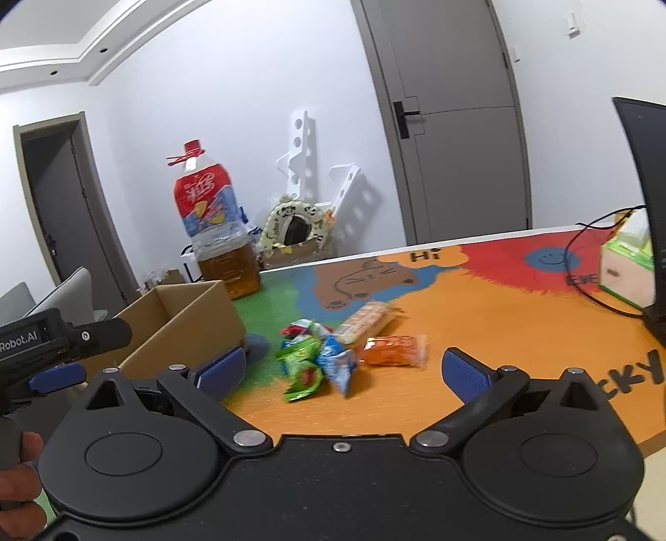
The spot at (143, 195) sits 219.7 centimeters from the camera.
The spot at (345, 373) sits 27.5 centimeters from the camera.
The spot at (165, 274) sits 234.9 centimeters from the camera.
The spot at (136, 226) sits 234.7 centimeters from the camera.
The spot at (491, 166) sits 166.7 centimeters from the camera.
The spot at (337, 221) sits 201.5 centimeters from the camera.
